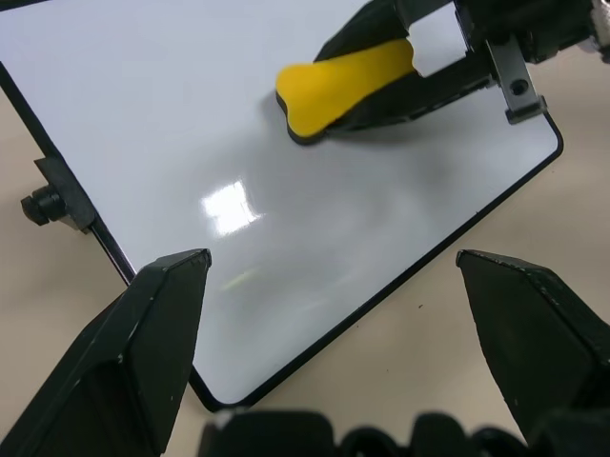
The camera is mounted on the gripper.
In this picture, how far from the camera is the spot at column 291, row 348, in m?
0.166 m

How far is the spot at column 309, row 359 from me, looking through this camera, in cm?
16.7 cm

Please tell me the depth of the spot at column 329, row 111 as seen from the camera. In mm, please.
174 mm

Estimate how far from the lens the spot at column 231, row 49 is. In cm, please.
18.4 cm

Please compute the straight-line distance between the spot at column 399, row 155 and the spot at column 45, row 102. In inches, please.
6.5 in

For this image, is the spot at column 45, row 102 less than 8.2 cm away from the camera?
nope

